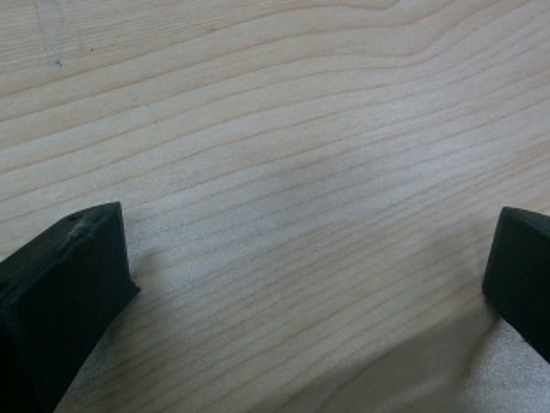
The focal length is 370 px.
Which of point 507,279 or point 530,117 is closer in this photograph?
point 507,279

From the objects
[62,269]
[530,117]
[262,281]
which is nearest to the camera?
[62,269]

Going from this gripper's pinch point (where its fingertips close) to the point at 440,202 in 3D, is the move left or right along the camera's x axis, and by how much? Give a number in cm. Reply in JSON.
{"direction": "right", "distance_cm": 4.0}

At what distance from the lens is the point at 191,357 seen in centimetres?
9.1

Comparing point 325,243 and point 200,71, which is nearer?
point 325,243

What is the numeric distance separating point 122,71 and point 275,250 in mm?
83

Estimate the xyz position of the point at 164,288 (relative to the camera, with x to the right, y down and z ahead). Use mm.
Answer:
(-29, 21, 98)

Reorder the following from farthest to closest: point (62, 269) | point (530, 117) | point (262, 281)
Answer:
point (530, 117) → point (262, 281) → point (62, 269)

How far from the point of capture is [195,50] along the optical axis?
0.432 ft

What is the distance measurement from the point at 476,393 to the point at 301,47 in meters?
0.117

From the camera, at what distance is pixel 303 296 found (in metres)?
0.097

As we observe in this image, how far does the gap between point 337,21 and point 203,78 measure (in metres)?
0.055

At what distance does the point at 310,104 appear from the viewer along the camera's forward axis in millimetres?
123

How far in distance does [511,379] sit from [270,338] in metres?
0.059

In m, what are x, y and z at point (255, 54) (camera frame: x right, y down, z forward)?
(-0.007, -0.054, 0.131)

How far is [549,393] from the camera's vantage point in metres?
0.088

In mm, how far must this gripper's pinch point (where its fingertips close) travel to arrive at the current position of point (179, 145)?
47

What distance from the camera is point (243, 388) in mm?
88

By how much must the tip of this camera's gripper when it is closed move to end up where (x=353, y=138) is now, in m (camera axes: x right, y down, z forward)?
(0.016, -0.029, 0.004)

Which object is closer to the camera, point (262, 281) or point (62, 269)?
point (62, 269)

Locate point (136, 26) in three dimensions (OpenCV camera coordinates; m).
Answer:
(-0.051, -0.066, 0.136)

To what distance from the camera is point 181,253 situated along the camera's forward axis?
102 mm

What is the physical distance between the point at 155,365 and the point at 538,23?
0.174 meters

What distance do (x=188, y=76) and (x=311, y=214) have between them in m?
0.065

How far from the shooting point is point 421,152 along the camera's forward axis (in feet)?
0.378

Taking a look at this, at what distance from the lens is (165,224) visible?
0.344 ft

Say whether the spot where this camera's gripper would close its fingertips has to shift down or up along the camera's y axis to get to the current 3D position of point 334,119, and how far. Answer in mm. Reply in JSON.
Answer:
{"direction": "up", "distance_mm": 35}
